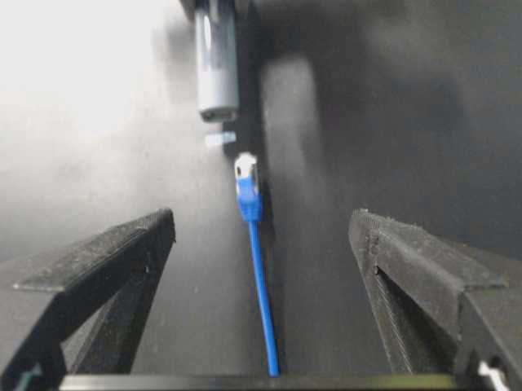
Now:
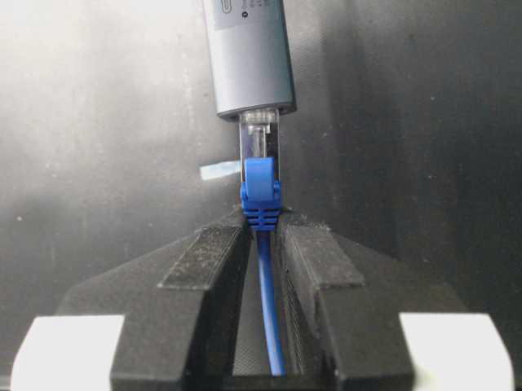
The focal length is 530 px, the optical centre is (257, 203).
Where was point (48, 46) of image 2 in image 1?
[95, 44]
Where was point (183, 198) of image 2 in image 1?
[191, 154]
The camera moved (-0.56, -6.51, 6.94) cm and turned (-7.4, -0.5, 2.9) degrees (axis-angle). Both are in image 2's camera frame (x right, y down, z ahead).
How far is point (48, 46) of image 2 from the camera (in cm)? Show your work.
Match in image 1: (95, 44)
Lens distortion: small
Without the rotation = (95, 44) rotated by (7.4, 0.5, -2.9) degrees = (82, -25)
Disparity in y = -25 - 46 = -71 px
Pixels from centre = -25 - 203 = -228 px
Depth = (focal length * move down - pixels from centre * move ahead) / disparity = (530 * (-6.51) - (-228) * 6.94) / (-71) = (-3450.3 - (-1582.32)) / (-71) = -1867.98 / (-71) = 26.3 cm
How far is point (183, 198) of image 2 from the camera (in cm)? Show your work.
Match in image 1: (191, 154)
Lens distortion: small
Without the rotation = (191, 154) rotated by (7.4, 0.5, -2.9) degrees = (190, 87)
Disparity in y = 87 - 198 = -111 px
Pixels from centre = 87 - 203 = -116 px
Depth = (focal length * move down - pixels from centre * move ahead) / disparity = (530 * (-6.51) - (-116) * 6.94) / (-111) = (-3450.3 - (-805.04)) / (-111) = -2645.26 / (-111) = 23.8 cm
